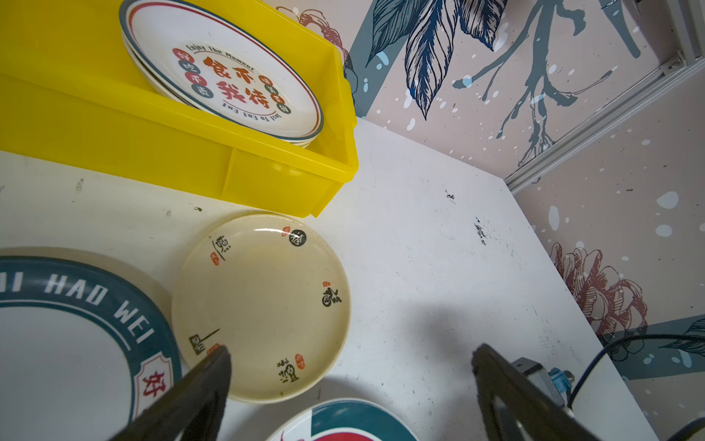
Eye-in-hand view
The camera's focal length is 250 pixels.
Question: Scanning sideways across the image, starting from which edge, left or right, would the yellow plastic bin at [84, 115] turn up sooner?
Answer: left

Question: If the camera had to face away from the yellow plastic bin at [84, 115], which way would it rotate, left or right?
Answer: right

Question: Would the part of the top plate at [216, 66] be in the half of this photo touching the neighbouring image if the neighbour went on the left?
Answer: yes

